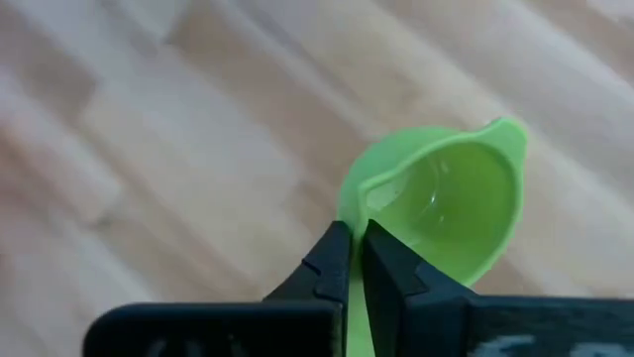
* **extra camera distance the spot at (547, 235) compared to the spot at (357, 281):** 7.7 centimetres
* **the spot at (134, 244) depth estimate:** 20.8 centimetres
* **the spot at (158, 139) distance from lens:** 19.8 centimetres
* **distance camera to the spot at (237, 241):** 19.6 centimetres
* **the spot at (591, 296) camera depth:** 16.9 centimetres
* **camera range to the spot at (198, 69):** 19.0 centimetres
